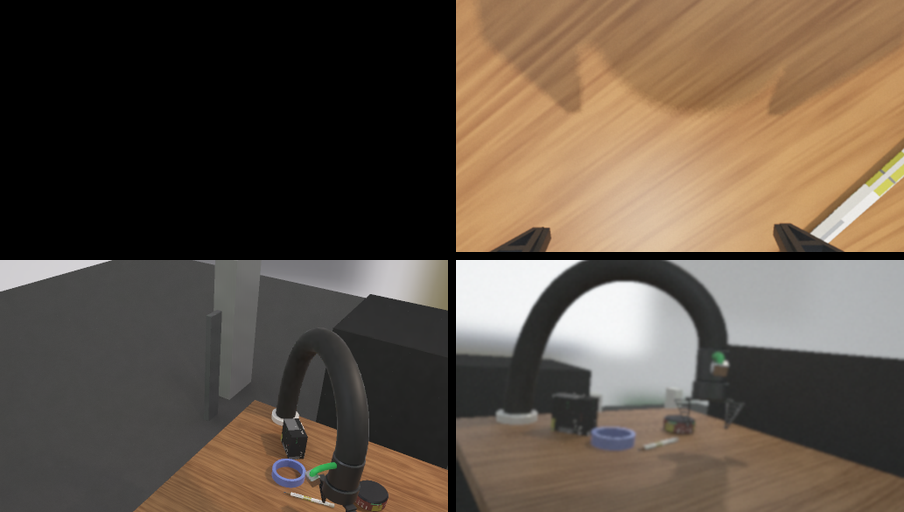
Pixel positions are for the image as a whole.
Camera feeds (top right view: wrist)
In the gripper's forward direction, the gap from the tips to the pencil seen at 900,164 measures 4.0 centimetres.
The planar move that aligns the end effector with the pencil seen at 900,164 is 10.7 centimetres right and 0.6 centimetres up.
